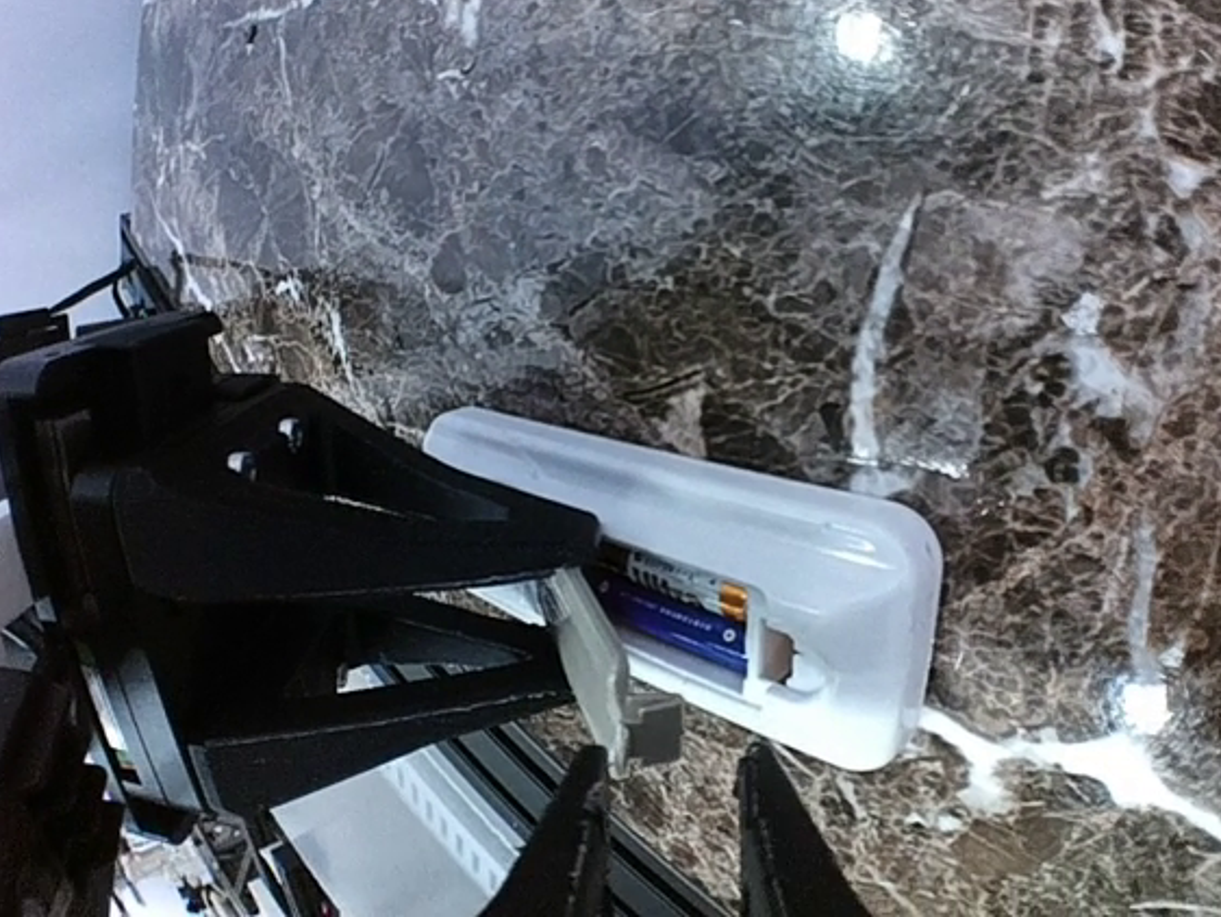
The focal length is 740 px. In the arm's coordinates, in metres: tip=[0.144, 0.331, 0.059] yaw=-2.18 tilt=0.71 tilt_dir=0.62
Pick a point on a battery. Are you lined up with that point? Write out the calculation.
Battery: at (678, 581)
Where the gripper would land, going straight down: (786, 681)
Error right in the image ≈ -0.025 m
Error up in the image ≈ 0.011 m
Image right, in the arm's axes = (cos(yaw), sin(yaw)) = (cos(-2.18), sin(-2.18)) = (-0.572, -0.820)
Image up, in the arm's axes = (-sin(yaw), cos(yaw)) = (0.820, -0.572)
Move = error right × image right + error up × image up = -0.025 × (-0.572, -0.820) + 0.011 × (0.820, -0.572) = (0.023, 0.014) m
Target = tip + move = (0.144, 0.331) + (0.023, 0.014) = (0.167, 0.345) m
Length of the move = √(0.023² + 0.014²) = 0.027 m
Lined up (within 0.02 m)? 0.027 ≥ 0.02, so no
